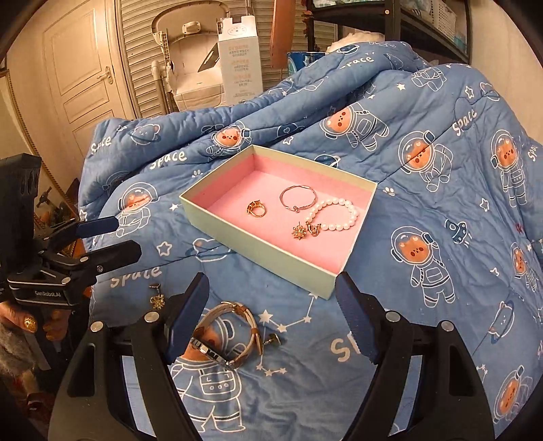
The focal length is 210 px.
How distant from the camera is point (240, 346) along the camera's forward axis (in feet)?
0.523

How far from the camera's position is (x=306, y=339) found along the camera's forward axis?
162 mm

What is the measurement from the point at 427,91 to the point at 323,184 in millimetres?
242

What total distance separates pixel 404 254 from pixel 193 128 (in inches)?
15.19

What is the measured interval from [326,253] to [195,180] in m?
0.231

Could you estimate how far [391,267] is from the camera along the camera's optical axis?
20.3cm

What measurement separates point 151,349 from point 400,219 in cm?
30.5

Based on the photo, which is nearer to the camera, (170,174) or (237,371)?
(237,371)

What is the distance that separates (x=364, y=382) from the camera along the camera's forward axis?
12.5 cm

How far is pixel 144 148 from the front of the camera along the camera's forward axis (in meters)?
0.307

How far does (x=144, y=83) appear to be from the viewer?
97.2 centimetres

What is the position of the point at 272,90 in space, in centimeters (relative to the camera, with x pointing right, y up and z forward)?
(0.2, 28.8, 40.4)

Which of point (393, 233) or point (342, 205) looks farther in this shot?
point (342, 205)

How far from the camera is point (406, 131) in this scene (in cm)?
26.0

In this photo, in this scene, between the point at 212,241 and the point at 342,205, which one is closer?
the point at 212,241

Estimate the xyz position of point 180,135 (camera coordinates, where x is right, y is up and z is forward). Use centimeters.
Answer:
(-16.5, 15.1, 33.1)

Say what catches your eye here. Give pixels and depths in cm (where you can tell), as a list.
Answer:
- door (81,68)
- stud (273,339): 16.4 cm
- strap watch (223,335): 16.6 cm
- gold ring (256,209)
- pearl bracelet (335,215)
- thin bangle (298,198)

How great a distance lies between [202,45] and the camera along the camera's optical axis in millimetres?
921
